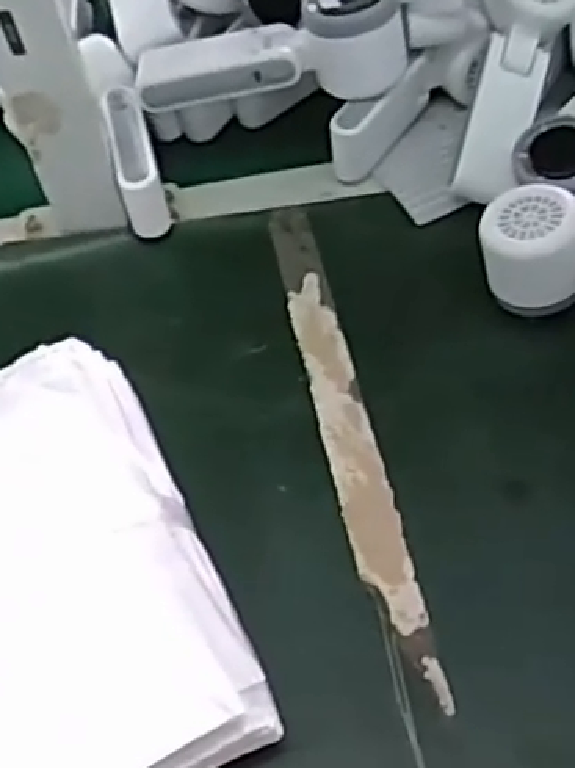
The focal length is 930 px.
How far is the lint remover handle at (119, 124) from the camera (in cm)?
58.1
